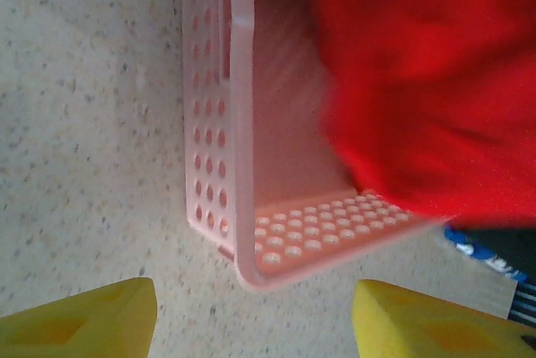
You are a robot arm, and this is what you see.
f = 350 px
[request] Is it true that the part of the red cloth @ column 426, row 33 is anywhere but the left half of the image?
[reply] yes
[request] If the image were mistakenly rotated a full 360 degrees, which side of centre would the red cloth @ column 426, row 33 land on, right or left?
[reply] right
